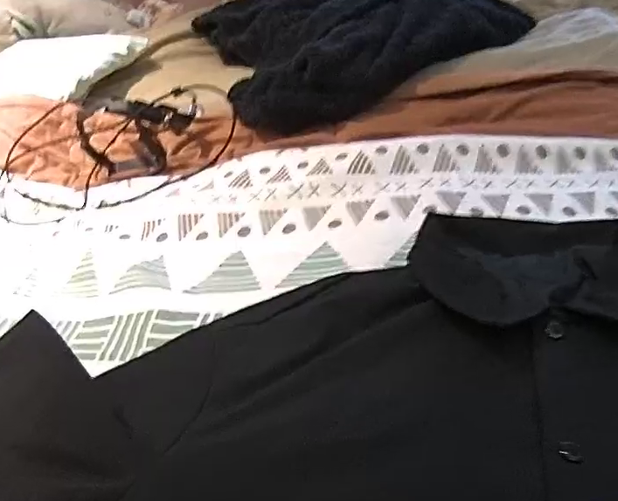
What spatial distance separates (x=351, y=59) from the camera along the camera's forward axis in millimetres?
663

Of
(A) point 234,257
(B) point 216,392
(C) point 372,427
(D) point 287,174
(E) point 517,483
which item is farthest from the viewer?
(D) point 287,174

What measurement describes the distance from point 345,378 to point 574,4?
3.357 ft

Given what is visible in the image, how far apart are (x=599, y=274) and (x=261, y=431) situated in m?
0.25

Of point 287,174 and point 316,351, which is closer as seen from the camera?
point 316,351

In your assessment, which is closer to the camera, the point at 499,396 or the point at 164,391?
the point at 499,396

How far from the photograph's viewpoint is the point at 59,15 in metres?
1.08

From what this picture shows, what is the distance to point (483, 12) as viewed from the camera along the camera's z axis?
768 millimetres

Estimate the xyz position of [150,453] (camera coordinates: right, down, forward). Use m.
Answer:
(-0.084, 0.103, 0.260)

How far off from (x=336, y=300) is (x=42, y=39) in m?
0.95

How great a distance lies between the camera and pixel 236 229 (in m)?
0.52

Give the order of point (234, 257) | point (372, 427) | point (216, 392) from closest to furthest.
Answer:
point (372, 427) → point (216, 392) → point (234, 257)

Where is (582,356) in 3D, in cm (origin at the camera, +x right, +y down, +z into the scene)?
(15.4, 5.5, 27.3)

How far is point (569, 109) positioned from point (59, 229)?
635mm

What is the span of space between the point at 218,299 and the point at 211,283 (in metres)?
0.03

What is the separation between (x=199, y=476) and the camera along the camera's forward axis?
245 millimetres

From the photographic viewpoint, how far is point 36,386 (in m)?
0.30

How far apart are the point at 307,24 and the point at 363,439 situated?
746 millimetres

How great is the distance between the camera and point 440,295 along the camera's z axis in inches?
13.31

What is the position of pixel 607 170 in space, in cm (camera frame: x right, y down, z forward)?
(30.5, -9.6, 50.1)

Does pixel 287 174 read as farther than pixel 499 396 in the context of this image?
Yes

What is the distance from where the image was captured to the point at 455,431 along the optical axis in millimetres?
243

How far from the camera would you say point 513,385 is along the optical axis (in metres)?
0.26
